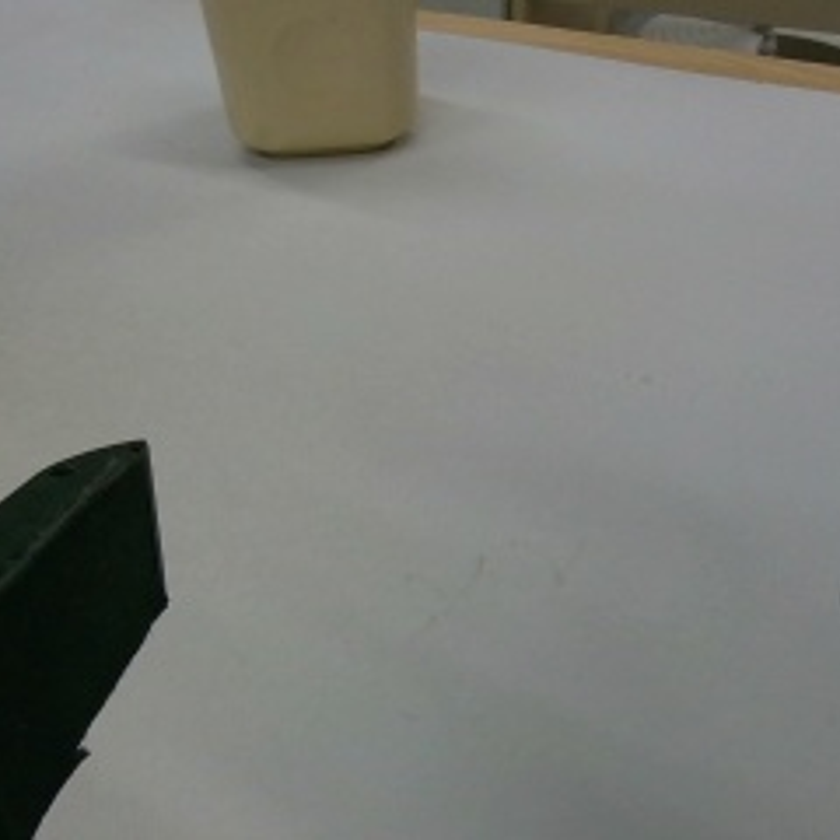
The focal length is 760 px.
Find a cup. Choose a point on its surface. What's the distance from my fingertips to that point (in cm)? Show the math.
Where the fingertips would meet: pixel (492, 463), depth ≈ 11.2 cm
Cup: pixel (316, 57), depth ≈ 29.3 cm
Forward = object depth - fingertip depth = 29.3 - 11.2 = 18.1 cm
Right of the fingertips ≈ -5.4 cm
Down from the fingertips ≈ -14.6 cm
Total distance = √(forward² + right² + down²) = √(18.1² + (-5.4)² + (-14.6)²) = 23.9 cm
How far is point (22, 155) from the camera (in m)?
0.346
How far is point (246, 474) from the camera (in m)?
0.201
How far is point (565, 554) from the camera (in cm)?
17.9
